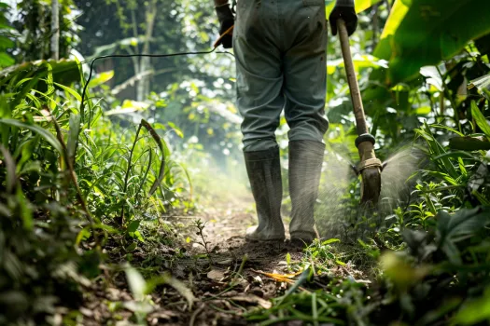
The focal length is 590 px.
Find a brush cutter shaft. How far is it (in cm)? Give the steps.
Position in the image: (352, 79)
Edges: (340, 20), (363, 133)
Size in the image = sqrt((363 - 340)^2 + (133 - 20)^2) = 115 px
Physical size: about 43.3 cm
Distance = focal length * physical size / size in the image = 590 * 43.3 / 115 = 222.1 cm
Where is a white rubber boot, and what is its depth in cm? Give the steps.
Position in the image: (304, 187)
Edges: (301, 241), (306, 141)
Size in the image = sqrt((306 - 301)^2 + (241 - 141)^2) = 100 px
Physical size: about 37.3 cm
Distance = focal length * physical size / size in the image = 590 * 37.3 / 100 = 220.1 cm
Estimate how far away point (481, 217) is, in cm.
143.3
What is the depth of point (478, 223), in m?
1.425
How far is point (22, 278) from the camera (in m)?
1.240
